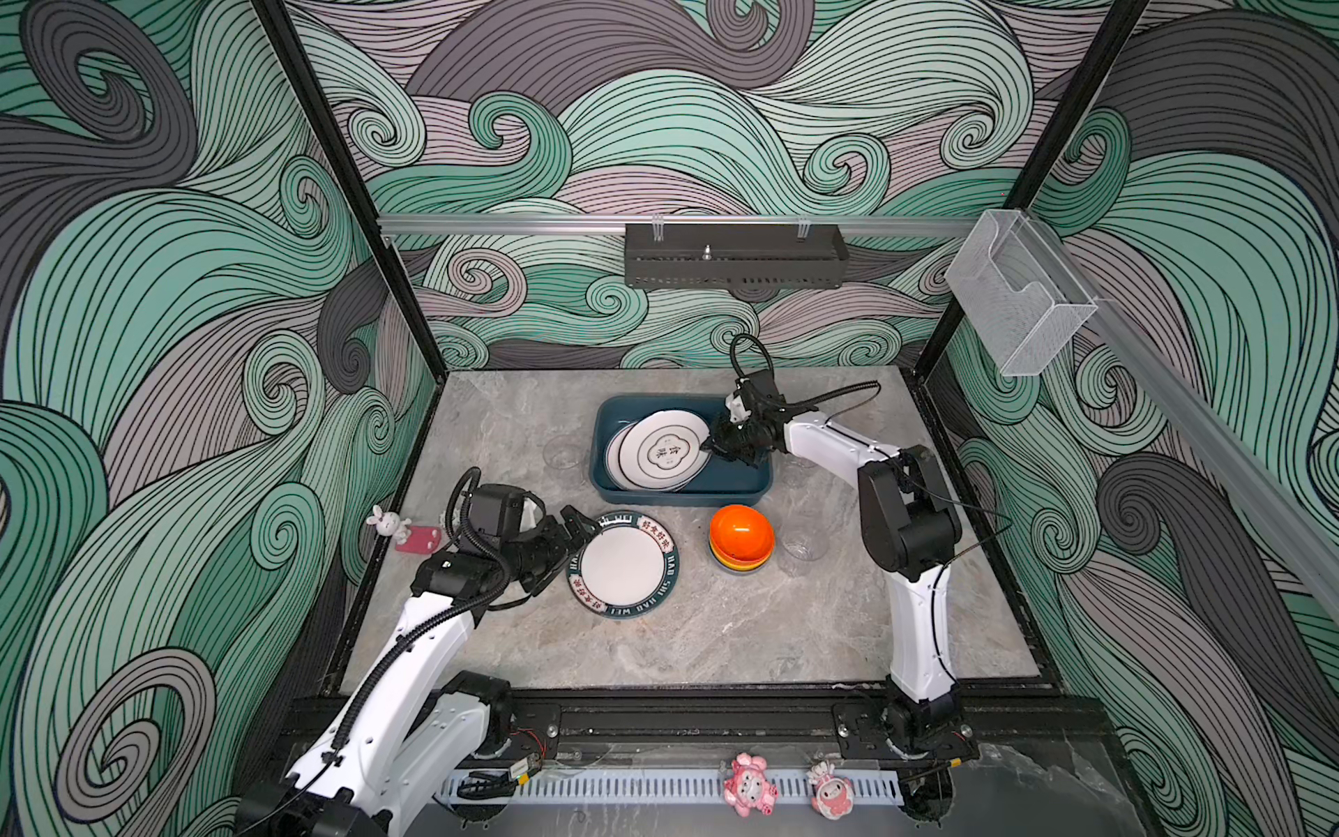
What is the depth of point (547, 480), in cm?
105.0
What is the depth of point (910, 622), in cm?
60.5
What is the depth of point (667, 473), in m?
1.01
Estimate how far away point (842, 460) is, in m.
0.65
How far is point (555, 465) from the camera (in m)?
1.04
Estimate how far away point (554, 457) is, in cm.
102.2
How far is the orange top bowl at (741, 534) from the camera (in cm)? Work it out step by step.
True size ≈ 10.9 cm
Edges: (718, 511), (764, 557)
Size in pixels = sqrt((764 - 718)^2 + (557 - 511)^2) = 65 px
Focal length ≈ 510 px
Depth = focal length * true size / size in pixels = 510 * 10.9 / 65 = 85.5 cm
